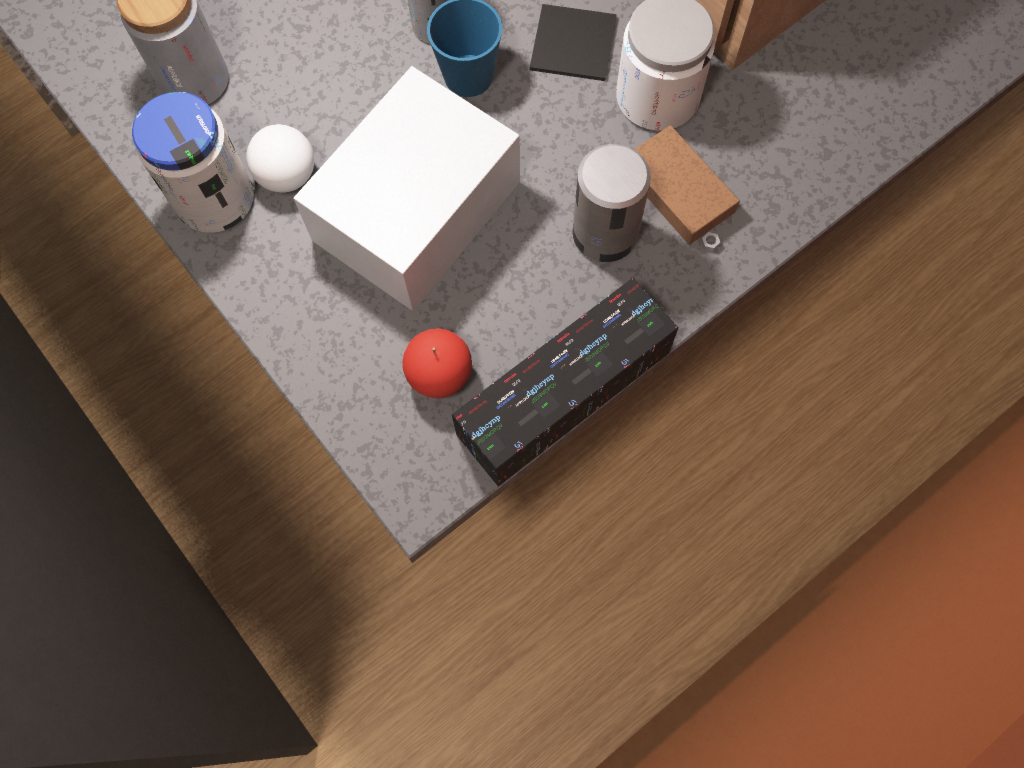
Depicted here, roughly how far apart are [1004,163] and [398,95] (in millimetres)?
1256

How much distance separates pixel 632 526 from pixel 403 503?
717 mm

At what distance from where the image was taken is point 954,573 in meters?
0.71

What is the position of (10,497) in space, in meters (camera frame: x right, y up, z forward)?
(-0.477, -0.108, 0.999)

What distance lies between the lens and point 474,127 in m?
1.00

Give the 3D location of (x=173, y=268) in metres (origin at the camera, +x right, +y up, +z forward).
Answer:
(-0.571, 0.195, 1.774)

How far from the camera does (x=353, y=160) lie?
989 millimetres

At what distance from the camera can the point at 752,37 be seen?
1086 millimetres

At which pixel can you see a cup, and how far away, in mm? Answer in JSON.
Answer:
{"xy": [465, 39], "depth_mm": 1106}

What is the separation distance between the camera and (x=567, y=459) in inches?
65.40

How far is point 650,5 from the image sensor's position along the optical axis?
101.0 cm

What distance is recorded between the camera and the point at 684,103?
1.05 metres

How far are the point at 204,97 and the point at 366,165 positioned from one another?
0.23 metres

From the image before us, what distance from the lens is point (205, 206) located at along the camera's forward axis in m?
1.01

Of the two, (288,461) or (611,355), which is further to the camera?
(288,461)

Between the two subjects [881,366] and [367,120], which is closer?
[367,120]

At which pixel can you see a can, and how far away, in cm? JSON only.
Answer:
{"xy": [610, 202], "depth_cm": 93.8}

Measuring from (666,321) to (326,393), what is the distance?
1.086 feet

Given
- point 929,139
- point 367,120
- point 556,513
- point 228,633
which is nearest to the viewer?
point 367,120
